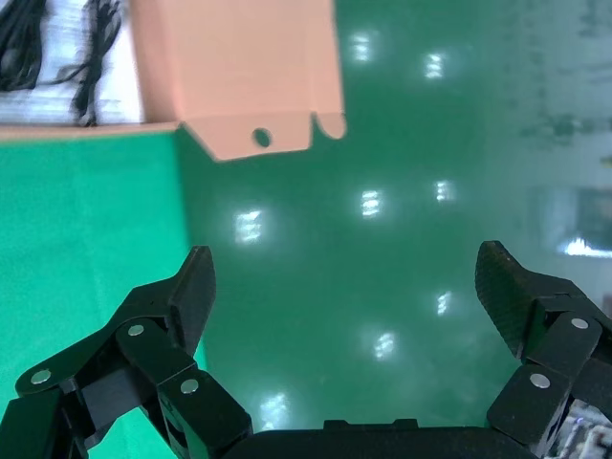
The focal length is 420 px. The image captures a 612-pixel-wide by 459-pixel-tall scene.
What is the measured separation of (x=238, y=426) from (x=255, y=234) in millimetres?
469

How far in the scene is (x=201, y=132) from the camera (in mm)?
423

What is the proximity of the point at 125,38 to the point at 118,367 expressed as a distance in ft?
1.357

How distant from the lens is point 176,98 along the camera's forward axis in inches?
15.95

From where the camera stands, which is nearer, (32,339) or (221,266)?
(32,339)

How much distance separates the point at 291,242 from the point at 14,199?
0.319 meters

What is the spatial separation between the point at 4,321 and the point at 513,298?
0.393 m

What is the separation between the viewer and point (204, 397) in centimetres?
8.0

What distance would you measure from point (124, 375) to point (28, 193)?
339 mm

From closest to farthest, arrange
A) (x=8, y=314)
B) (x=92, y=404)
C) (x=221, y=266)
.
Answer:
(x=92, y=404) → (x=8, y=314) → (x=221, y=266)

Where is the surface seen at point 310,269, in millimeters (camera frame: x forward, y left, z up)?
(605, -6, -58)

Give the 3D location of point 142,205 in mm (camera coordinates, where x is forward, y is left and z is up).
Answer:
(437, 170, 25)

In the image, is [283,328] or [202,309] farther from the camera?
[283,328]

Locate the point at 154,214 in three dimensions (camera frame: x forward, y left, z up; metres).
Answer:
(0.447, 0.161, 0.016)

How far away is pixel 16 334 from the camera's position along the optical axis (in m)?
0.356

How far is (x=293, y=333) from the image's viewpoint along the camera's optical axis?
1.906 ft

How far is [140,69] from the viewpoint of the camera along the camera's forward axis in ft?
1.394

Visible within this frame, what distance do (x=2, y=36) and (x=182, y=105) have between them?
0.149 metres

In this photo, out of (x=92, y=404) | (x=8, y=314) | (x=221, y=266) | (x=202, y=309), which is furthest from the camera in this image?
(x=221, y=266)

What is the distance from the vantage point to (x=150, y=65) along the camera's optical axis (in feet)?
1.358

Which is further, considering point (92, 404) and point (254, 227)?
point (254, 227)

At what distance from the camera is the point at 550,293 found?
0.112 m

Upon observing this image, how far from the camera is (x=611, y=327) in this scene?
98 millimetres
